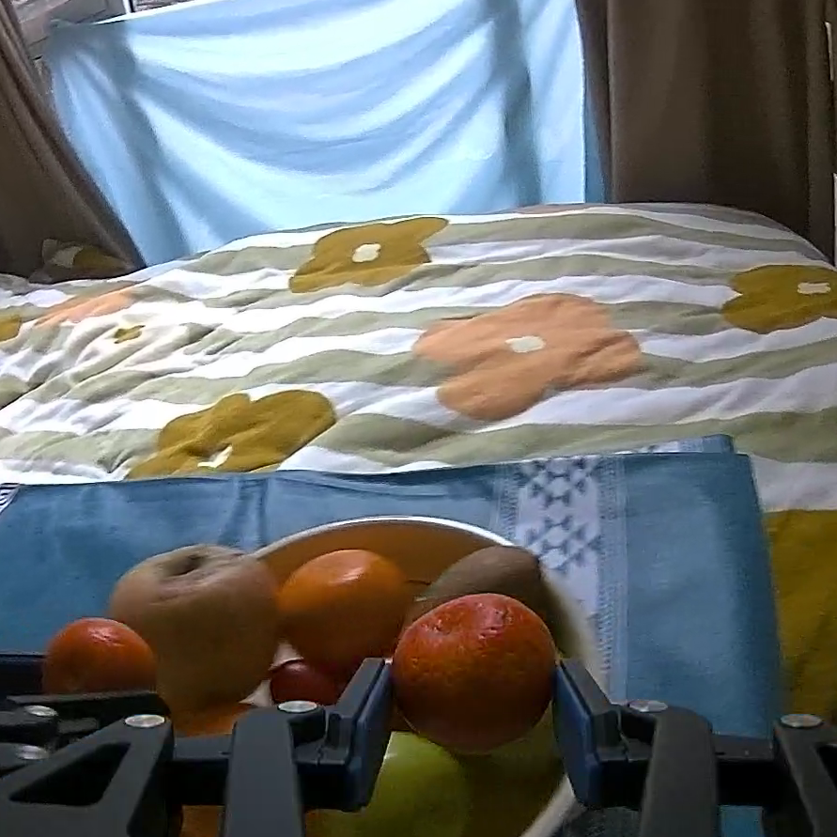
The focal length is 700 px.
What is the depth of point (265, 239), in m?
1.301
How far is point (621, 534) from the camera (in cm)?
35.3
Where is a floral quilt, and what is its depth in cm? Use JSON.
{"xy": [585, 329], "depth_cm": 88.0}
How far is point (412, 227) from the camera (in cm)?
120.2
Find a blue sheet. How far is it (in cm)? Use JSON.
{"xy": [412, 83], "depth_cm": 135.1}
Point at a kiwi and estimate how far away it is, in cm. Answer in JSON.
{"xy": [491, 570], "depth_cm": 28.0}
